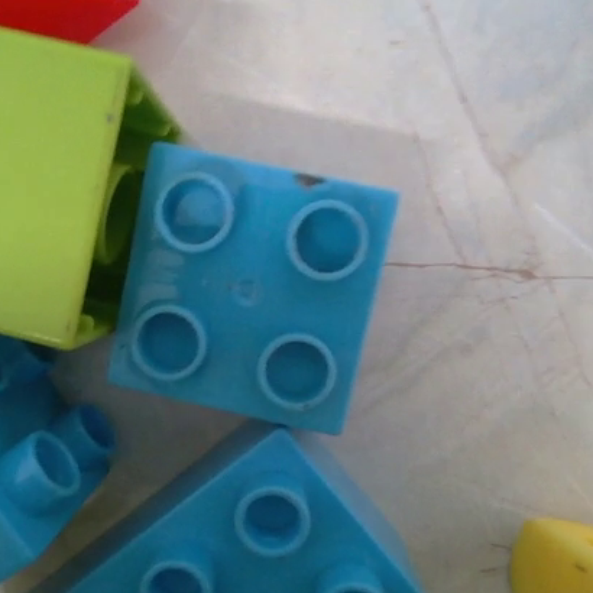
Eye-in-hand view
1. Would someone who claims the lime brick @ 16,191 lies right of the image centre be mistaken?
(1) no
(2) yes
(2)
2. If a line-scan sensor read this frame column by column starting from the right edge, which would it capture first, the long blue brick @ 275,544 or the lime brick @ 16,191?
(1) the lime brick
(2) the long blue brick
(2)
